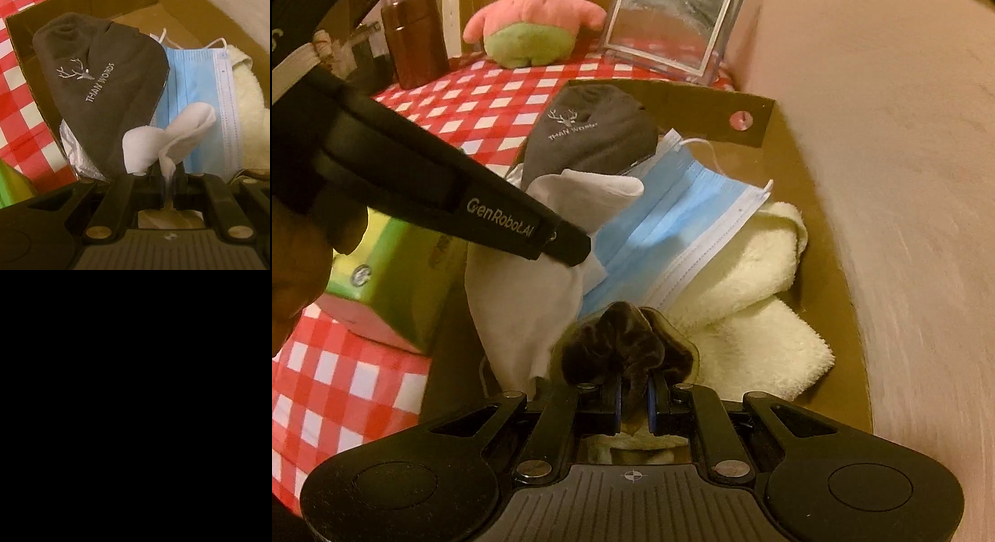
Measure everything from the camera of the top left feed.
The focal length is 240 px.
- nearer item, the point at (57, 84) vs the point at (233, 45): point at (57, 84)
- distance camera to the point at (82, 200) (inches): 3.2
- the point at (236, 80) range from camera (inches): 8.4
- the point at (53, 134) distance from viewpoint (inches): 6.3
